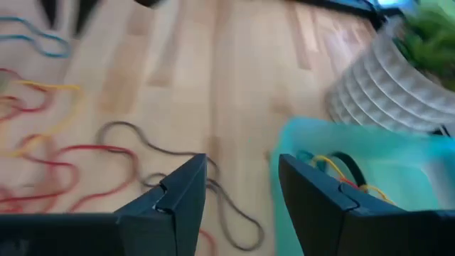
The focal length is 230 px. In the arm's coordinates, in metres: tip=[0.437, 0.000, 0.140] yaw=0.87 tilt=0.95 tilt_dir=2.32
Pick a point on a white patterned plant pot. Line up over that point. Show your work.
White patterned plant pot: at (382, 95)
Where the gripper would land: (212, 225)
Offset right in the image ≈ 0.180 m
Offset up in the image ≈ 0.128 m
Image right, in the arm's axes = (cos(yaw), sin(yaw)) = (cos(0.87), sin(0.87)) = (0.645, 0.764)
Image up, in the arm's axes = (-sin(yaw), cos(yaw)) = (-0.764, 0.645)
Move = offset right × image right + offset up × image up = 0.180 × (0.645, 0.764) + 0.128 × (-0.764, 0.645) = (0.018, 0.220) m
New position = tip + move = (0.437, 0.000) + (0.018, 0.220) = (0.455, 0.220) m
Length of the move = √(0.018² + 0.220²) = 0.221 m
Lined up already (within 0.02 m)? 0.221 ≥ 0.02, so no
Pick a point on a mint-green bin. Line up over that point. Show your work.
Mint-green bin: at (405, 161)
Where the gripper would land: (212, 225)
Offset right in the image ≈ 0.269 m
Offset up in the image ≈ 0.092 m
Image right, in the arm's axes = (cos(yaw), sin(yaw)) = (cos(0.87), sin(0.87)) = (0.645, 0.764)
Image up, in the arm's axes = (-sin(yaw), cos(yaw)) = (-0.764, 0.645)
Move = offset right × image right + offset up × image up = 0.269 × (0.645, 0.764) + 0.092 × (-0.764, 0.645) = (0.103, 0.265) m
New position = tip + move = (0.437, 0.000) + (0.103, 0.265) = (0.540, 0.265) m
Length of the move = √(0.103² + 0.265²) = 0.284 m
Lined up already (within 0.02 m)? 0.284 ≥ 0.02, so no
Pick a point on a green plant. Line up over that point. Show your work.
Green plant: at (425, 41)
Where the gripper would land: (212, 225)
Offset right in the image ≈ 0.199 m
Offset up in the image ≈ 0.158 m
Image right, in the arm's axes = (cos(yaw), sin(yaw)) = (cos(0.87), sin(0.87)) = (0.645, 0.764)
Image up, in the arm's axes = (-sin(yaw), cos(yaw)) = (-0.764, 0.645)
Move = offset right × image right + offset up × image up = 0.199 × (0.645, 0.764) + 0.158 × (-0.764, 0.645) = (0.008, 0.254) m
New position = tip + move = (0.437, 0.000) + (0.008, 0.254) = (0.445, 0.254) m
Length of the move = √(0.008² + 0.254²) = 0.254 m
Lined up already (within 0.02 m)? 0.254 ≥ 0.02, so no
